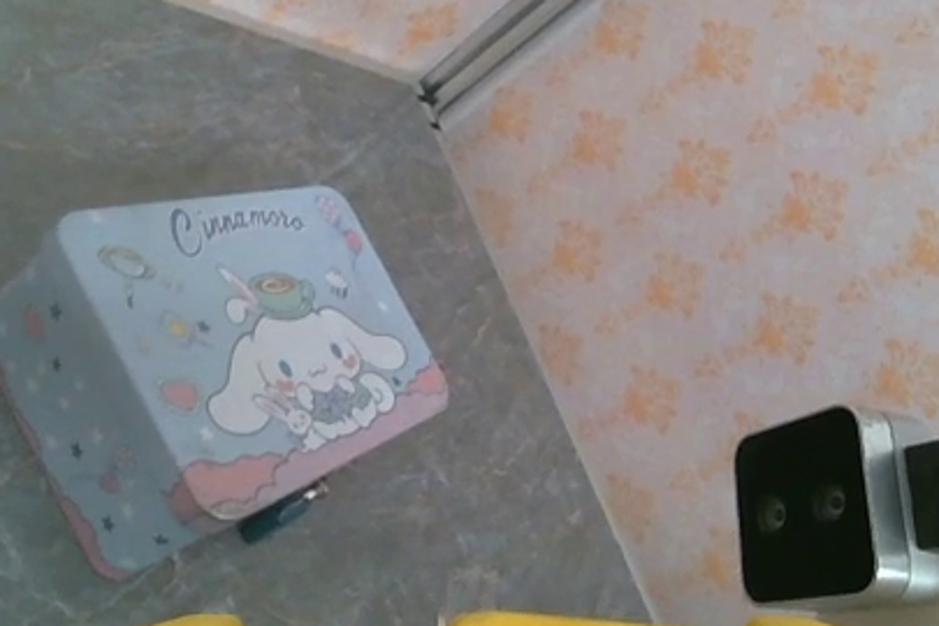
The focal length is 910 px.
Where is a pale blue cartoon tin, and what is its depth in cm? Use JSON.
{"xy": [216, 369], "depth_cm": 35.1}
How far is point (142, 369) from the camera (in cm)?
32.5
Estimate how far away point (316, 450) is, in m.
0.371
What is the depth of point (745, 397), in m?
0.705
